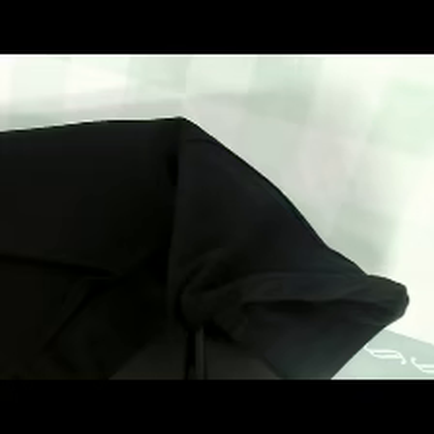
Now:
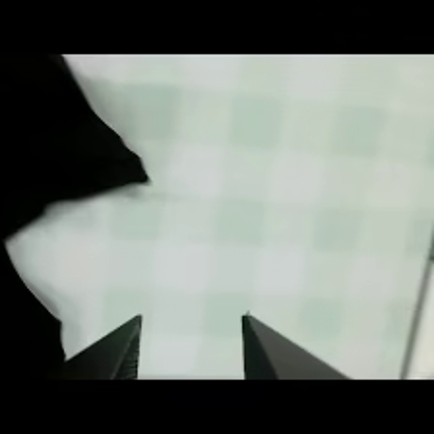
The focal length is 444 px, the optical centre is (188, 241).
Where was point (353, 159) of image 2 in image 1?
out of view
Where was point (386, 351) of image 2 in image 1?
out of view
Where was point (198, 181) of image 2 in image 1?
out of view
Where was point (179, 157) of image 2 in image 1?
out of view
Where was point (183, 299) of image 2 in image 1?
[415, 237]
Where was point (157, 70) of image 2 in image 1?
out of view
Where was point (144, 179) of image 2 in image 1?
out of view
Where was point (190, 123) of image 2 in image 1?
out of view
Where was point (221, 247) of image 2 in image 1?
out of view
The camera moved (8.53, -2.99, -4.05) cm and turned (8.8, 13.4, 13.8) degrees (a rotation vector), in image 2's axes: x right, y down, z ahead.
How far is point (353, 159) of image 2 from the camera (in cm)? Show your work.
Match in image 1: out of view, so can't triangulate
Depth ≈ 35.0 cm
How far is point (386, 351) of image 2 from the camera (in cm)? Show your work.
Match in image 1: out of view, so can't triangulate
Depth ≈ 40.0 cm
